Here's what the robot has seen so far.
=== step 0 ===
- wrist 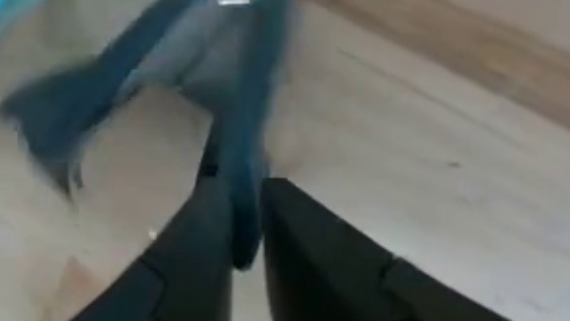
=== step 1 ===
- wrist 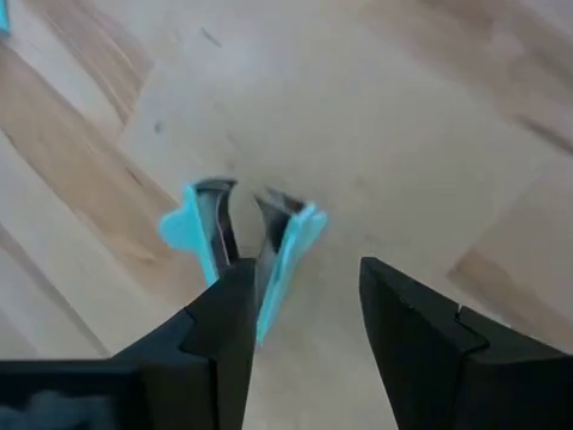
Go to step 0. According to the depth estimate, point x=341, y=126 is 12.9 centimetres from the camera.
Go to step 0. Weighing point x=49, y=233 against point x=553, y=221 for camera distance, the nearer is point x=553, y=221.
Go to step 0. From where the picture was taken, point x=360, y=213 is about 13.7 centimetres away.
